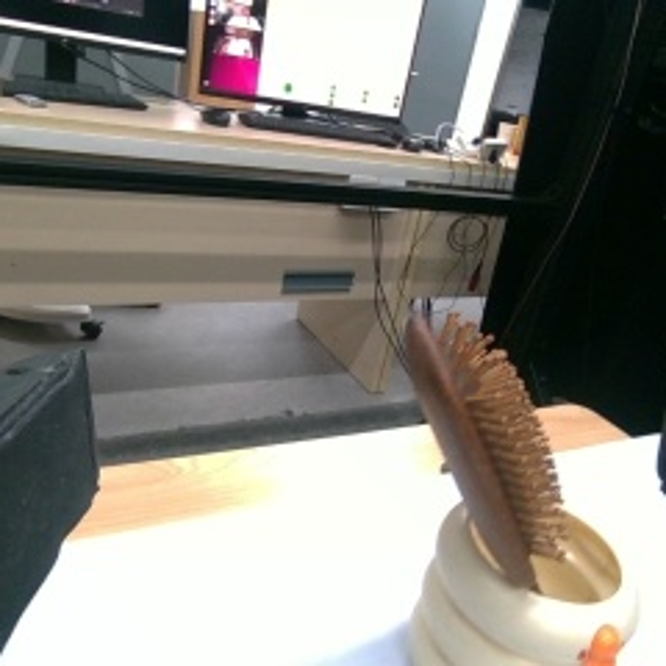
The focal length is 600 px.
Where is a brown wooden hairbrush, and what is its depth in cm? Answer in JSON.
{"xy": [467, 384], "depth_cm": 24.2}
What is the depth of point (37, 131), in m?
1.143
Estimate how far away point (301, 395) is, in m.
1.816
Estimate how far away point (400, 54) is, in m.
1.752
